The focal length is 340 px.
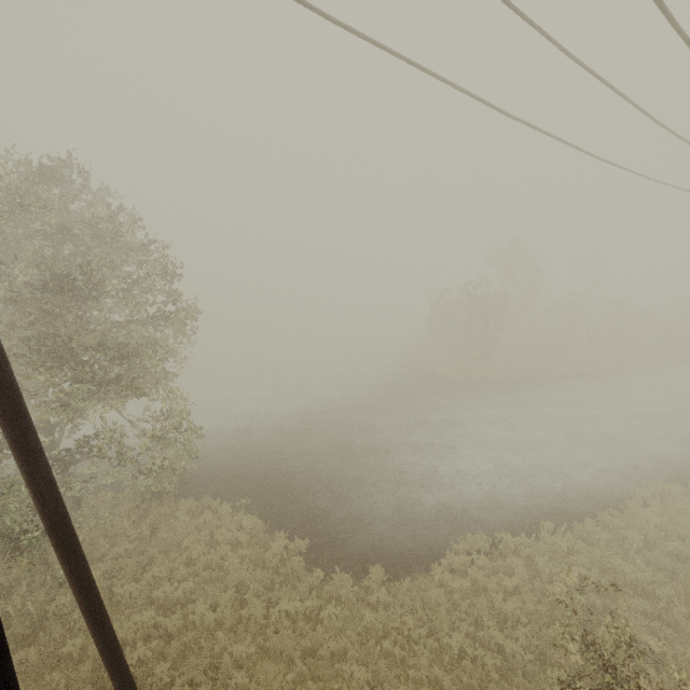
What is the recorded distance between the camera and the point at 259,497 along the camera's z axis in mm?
12805

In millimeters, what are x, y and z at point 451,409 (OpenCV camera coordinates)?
(6180, 3733, 20078)

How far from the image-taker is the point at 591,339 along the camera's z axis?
30.9m

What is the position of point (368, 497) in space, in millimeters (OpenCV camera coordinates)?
(852, 5607, 12680)

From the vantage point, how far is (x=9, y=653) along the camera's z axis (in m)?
2.56

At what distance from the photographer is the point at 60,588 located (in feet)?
29.8

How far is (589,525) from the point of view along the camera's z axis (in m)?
10.1

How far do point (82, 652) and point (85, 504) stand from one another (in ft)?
17.3

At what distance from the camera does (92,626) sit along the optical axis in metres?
5.00

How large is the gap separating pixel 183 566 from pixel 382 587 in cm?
559

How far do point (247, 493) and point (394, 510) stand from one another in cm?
551

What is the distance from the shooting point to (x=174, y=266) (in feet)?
34.7

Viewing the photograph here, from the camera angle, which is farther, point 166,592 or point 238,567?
point 238,567

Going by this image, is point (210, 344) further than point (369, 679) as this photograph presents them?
Yes

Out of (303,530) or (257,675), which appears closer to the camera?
(257,675)

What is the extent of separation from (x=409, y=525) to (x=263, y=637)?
5295 millimetres

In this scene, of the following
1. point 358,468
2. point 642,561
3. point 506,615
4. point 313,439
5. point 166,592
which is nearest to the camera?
point 506,615

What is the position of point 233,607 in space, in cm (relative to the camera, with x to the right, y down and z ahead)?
(-277, 651, 855)

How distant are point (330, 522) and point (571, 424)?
46.4ft

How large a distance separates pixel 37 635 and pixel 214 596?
407 cm

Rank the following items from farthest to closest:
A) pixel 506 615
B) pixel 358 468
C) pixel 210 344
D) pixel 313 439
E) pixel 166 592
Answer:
pixel 210 344, pixel 313 439, pixel 358 468, pixel 166 592, pixel 506 615

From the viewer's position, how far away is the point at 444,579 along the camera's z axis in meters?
8.98
